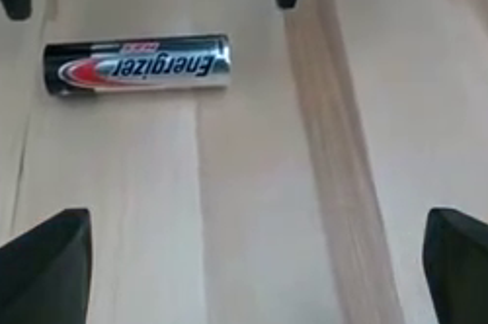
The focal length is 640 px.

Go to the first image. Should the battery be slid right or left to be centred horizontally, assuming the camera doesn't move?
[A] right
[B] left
A
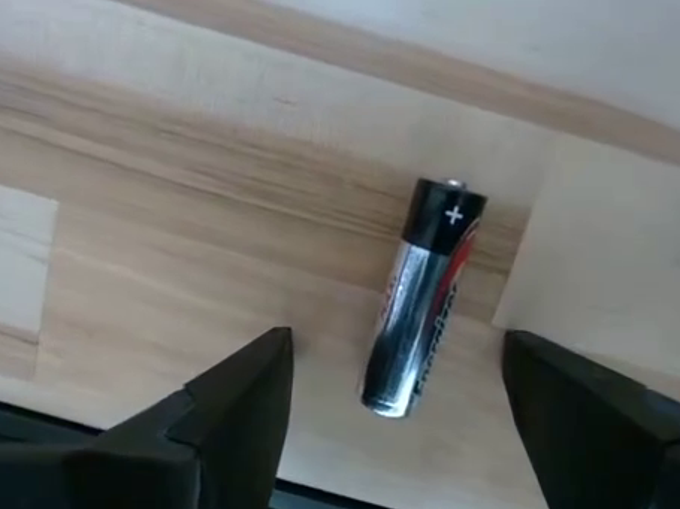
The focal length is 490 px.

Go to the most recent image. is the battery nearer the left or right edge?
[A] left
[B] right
B
